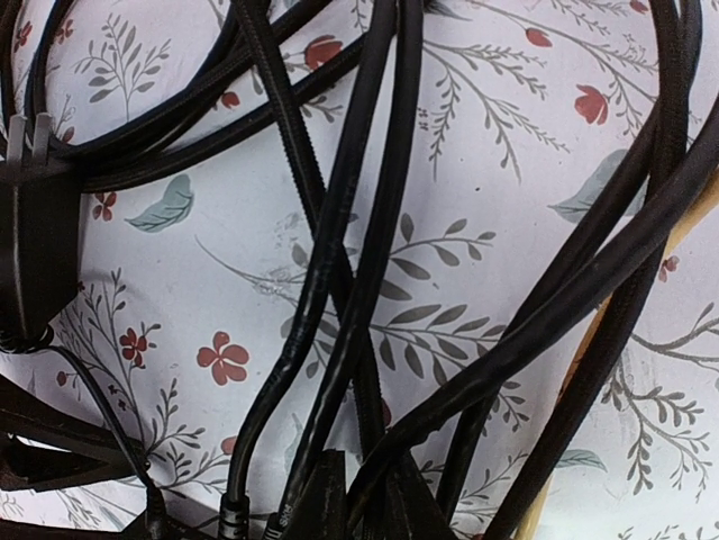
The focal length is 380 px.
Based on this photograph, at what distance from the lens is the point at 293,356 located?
0.094m

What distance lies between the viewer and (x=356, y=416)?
102 millimetres

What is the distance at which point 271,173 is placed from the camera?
10.1cm

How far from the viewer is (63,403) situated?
0.394 ft

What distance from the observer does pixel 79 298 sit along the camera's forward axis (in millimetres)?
115

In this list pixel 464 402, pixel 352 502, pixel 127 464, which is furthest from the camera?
pixel 127 464

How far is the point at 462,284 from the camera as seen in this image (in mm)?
96

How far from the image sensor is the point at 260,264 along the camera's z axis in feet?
0.338

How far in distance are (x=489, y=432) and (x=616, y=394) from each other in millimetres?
40

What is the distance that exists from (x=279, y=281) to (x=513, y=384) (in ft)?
0.229

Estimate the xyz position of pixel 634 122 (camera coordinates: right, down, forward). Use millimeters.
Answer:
(78, -42, 86)

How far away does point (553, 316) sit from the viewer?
57 millimetres

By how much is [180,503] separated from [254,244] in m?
0.102

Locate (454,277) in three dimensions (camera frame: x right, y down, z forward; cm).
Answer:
(2.4, 0.2, 9.6)

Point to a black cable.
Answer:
(337, 371)

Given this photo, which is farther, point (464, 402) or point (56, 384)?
point (56, 384)

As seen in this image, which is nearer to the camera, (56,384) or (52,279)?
(52,279)

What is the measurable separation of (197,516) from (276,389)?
0.074 metres
